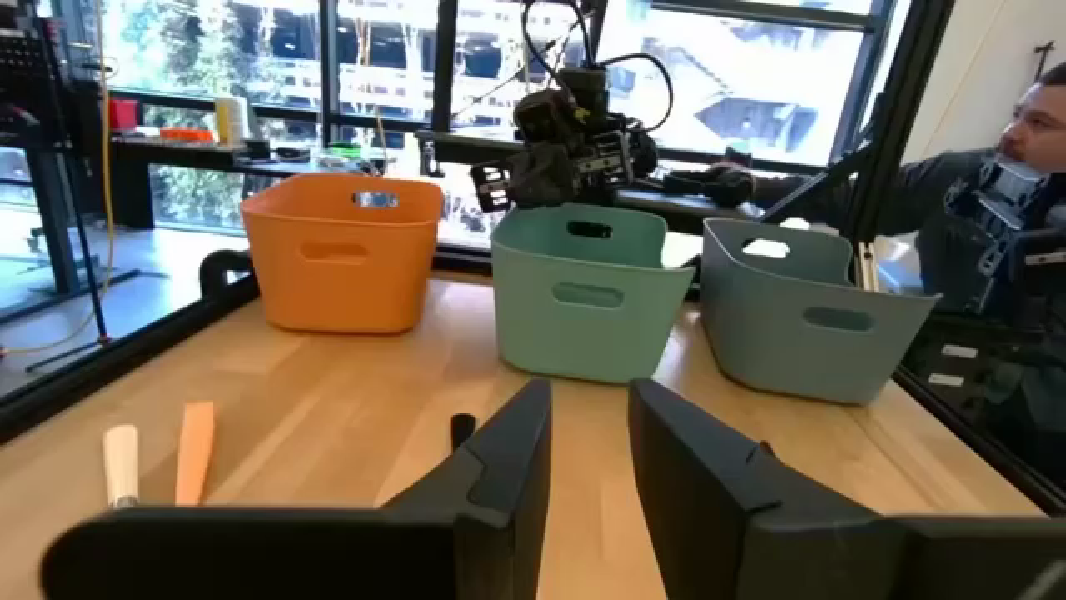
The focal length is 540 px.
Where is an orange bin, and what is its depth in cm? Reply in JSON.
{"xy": [342, 227], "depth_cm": 49.8}
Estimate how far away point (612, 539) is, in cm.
33.0
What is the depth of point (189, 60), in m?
2.920
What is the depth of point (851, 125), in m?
2.995
